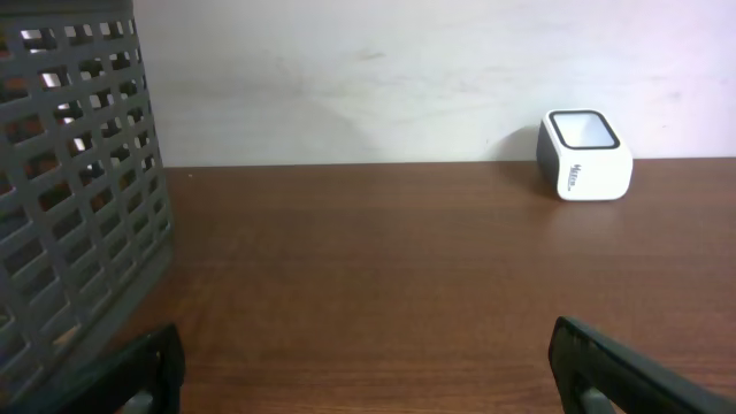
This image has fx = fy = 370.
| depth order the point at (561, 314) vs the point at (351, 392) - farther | the point at (561, 314) |
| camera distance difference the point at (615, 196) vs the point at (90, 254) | 195 mm |
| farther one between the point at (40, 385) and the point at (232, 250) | the point at (232, 250) |
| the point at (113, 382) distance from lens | 72 mm |
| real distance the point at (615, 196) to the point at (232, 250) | 484 mm |
